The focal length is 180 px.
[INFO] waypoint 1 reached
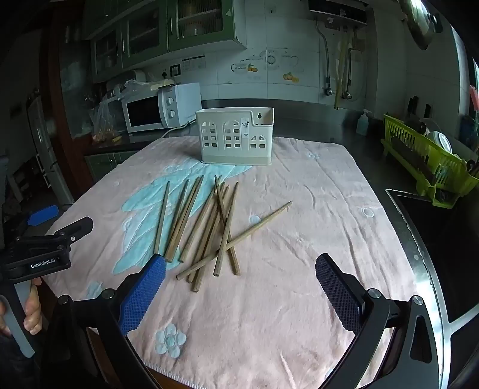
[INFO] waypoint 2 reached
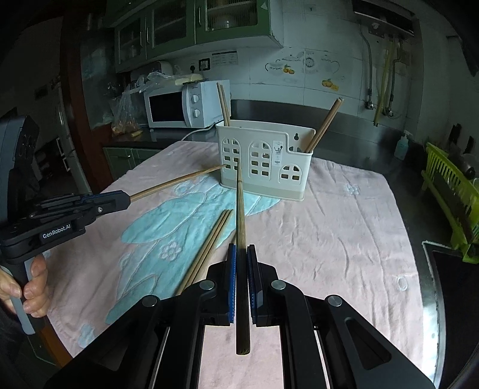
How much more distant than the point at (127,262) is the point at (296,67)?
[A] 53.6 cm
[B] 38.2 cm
A
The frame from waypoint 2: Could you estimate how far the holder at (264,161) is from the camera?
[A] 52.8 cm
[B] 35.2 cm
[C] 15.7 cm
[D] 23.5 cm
B
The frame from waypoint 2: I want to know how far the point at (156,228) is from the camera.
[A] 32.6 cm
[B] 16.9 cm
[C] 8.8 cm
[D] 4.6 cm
A
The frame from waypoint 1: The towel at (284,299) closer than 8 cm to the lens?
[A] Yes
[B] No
B
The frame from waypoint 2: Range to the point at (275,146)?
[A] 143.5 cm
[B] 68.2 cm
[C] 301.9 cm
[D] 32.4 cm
D
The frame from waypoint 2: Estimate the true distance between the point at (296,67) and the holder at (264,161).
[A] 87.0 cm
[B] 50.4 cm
A
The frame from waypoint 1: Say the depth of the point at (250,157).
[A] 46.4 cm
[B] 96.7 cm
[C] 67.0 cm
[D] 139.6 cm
A
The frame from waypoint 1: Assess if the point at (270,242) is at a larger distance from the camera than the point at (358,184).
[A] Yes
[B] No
B
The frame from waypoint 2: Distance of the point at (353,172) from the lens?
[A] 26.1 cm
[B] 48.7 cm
B
